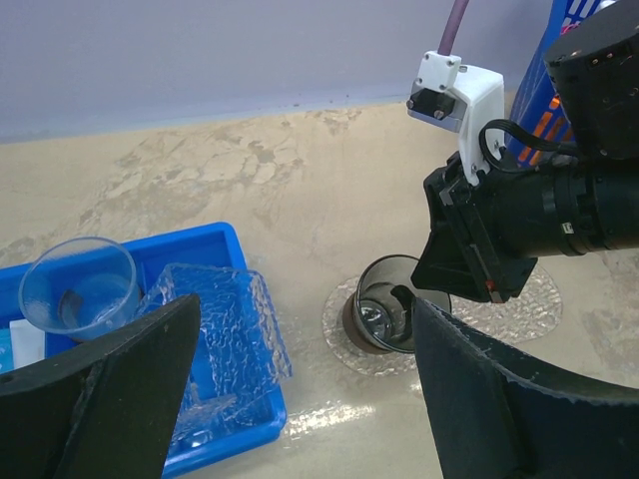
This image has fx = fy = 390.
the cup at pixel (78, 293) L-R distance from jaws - 21.4 cm to the left
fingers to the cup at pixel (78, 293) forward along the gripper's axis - 11.8 cm
